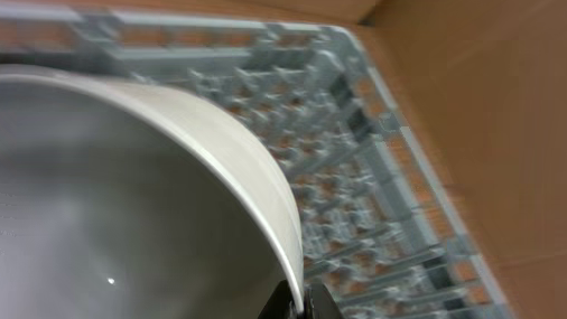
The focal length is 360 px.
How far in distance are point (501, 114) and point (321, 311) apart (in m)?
0.60

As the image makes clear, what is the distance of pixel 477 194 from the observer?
0.60m

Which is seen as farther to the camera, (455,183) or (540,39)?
(455,183)

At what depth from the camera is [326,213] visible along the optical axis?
1.503 feet

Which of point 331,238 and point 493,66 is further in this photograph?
point 493,66

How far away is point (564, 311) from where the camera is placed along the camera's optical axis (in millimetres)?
527

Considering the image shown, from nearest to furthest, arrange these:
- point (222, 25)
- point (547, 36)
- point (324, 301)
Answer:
point (324, 301), point (222, 25), point (547, 36)

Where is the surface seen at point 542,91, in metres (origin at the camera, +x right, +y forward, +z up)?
(0.380, 0.514, 0.100)

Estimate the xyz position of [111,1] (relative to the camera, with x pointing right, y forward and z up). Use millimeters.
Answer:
(-207, 451, 191)

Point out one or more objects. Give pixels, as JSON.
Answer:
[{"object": "white bowl", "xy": [113, 226]}]

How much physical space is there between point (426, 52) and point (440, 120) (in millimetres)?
126

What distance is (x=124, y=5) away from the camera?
0.46 meters

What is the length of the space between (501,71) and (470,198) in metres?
0.21

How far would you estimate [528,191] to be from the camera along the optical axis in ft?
1.77

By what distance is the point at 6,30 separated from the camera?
281mm

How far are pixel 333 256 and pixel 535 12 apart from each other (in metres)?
0.46

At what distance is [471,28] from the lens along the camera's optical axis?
22.95 inches

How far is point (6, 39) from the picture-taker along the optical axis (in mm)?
287
